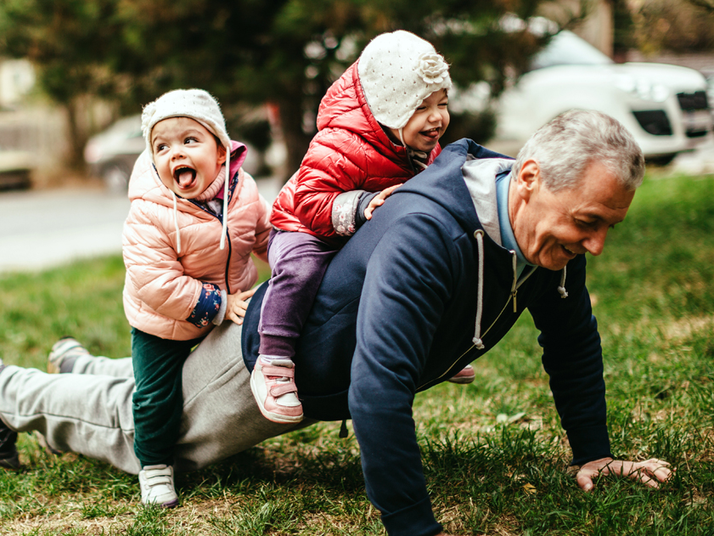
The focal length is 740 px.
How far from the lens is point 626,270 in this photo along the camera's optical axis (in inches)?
204

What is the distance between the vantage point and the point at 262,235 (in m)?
2.61

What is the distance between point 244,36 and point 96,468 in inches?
147

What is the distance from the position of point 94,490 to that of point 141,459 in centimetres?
33

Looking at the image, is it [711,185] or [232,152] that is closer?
[232,152]

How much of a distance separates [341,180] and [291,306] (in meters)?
0.39

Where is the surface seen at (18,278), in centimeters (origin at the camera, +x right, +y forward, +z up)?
(-315, 688, -9)

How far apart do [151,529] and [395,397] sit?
1.04 metres

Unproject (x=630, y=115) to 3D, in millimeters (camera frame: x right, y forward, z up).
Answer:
(3213, 8755, 1787)

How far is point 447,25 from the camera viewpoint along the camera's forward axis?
198 inches

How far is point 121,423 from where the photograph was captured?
2633mm

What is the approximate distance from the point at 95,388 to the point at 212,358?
23.9 inches

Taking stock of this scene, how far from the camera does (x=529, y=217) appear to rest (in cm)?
185

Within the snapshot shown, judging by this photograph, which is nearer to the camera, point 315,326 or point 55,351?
point 315,326

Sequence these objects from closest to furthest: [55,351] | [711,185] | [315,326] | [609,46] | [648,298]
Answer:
[315,326] < [55,351] < [648,298] < [711,185] < [609,46]

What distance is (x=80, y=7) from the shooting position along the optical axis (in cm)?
585

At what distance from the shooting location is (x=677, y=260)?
517 cm

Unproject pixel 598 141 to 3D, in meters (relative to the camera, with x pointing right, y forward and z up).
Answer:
(0.56, 1.71, 0.29)

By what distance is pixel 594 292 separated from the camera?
4779mm

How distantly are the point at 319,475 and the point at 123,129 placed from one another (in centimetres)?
1703

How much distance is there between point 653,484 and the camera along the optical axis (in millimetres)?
2307

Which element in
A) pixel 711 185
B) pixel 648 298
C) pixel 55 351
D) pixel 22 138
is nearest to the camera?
pixel 55 351
